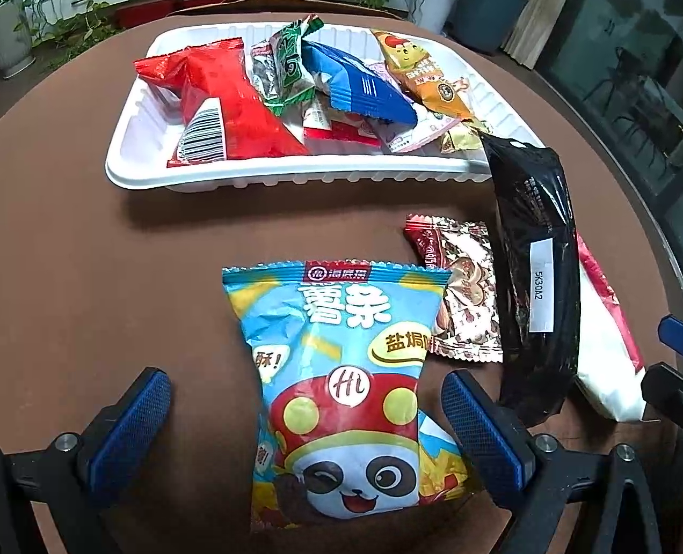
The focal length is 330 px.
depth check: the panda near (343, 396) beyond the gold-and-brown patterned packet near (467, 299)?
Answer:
No.
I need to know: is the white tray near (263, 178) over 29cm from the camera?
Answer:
No.
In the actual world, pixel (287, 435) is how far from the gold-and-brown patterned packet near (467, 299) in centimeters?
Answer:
Roughly 9.8cm.
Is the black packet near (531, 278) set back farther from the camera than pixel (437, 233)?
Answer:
No.
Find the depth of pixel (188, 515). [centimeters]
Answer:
Roughly 9.9cm.
